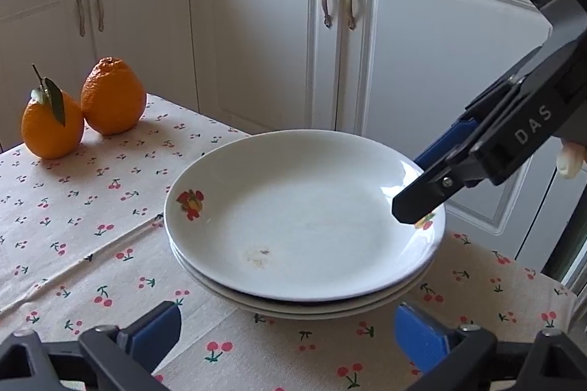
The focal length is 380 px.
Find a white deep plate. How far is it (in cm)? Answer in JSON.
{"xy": [286, 216], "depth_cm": 27.2}
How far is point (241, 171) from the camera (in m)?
0.295
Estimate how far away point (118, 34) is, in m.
1.017
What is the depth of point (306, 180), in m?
0.304
